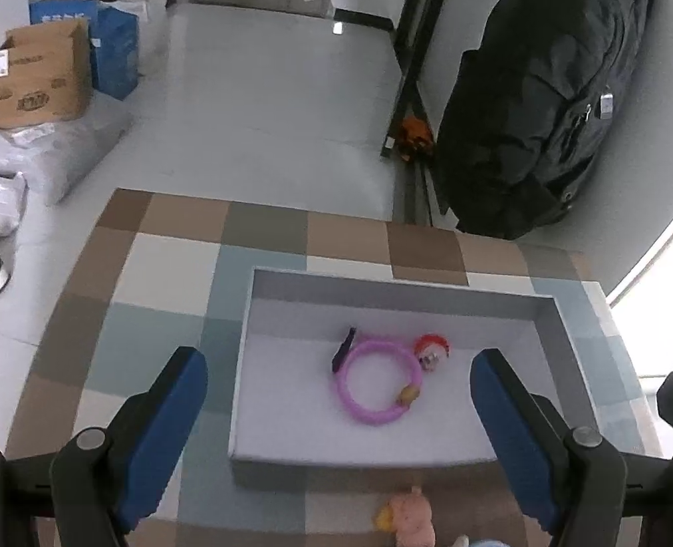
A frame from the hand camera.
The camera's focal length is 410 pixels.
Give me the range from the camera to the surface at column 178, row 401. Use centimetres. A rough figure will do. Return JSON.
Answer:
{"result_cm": 9}
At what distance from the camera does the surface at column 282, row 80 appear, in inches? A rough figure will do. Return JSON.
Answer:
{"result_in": 54}
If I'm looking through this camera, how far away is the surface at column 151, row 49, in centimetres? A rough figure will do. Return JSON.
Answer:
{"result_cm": 118}
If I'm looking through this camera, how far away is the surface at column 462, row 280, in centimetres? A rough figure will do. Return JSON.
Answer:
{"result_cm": 31}
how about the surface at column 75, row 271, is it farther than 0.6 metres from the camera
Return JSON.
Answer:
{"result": false}
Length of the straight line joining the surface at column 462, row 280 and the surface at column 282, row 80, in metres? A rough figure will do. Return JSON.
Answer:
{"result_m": 1.32}
